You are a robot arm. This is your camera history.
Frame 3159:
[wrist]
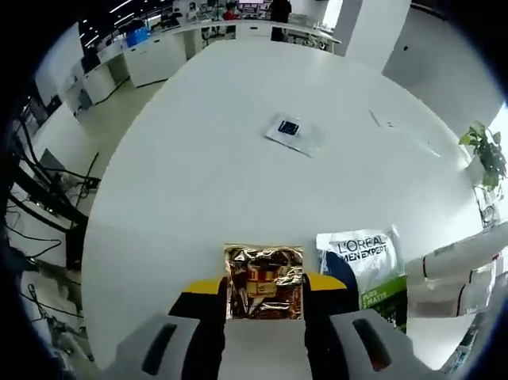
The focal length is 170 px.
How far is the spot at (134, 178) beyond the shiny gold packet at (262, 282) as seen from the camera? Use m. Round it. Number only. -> 0.06
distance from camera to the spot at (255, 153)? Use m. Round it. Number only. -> 0.18
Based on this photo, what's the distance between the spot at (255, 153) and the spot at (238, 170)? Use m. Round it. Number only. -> 0.03
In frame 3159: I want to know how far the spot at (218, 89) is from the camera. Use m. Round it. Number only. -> 0.24
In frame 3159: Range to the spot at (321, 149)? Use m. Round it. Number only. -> 0.19
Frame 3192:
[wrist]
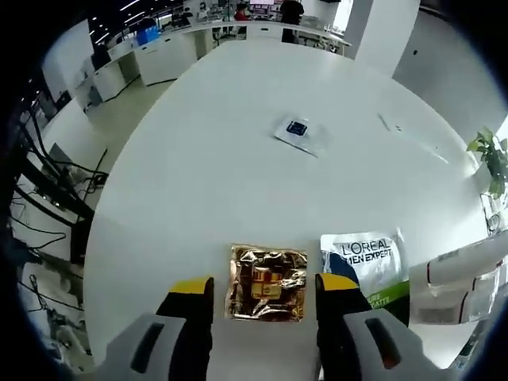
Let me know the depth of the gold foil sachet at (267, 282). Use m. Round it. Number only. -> 0.12
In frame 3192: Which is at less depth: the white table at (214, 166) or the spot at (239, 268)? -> spot at (239, 268)
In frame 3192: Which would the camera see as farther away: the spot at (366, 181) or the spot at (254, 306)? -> spot at (366, 181)
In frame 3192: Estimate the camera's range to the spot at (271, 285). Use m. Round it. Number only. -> 0.12
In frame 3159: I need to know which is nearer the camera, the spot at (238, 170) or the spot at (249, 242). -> spot at (249, 242)
